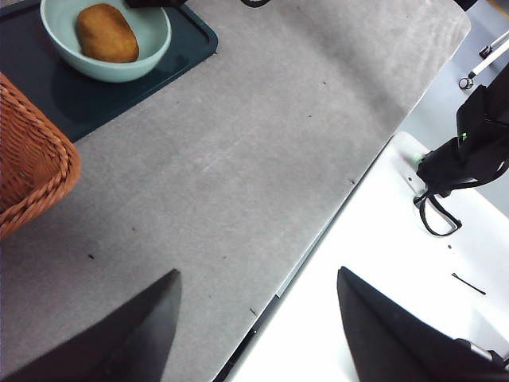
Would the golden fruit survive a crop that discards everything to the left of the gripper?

No

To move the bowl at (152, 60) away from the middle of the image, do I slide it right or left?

Left

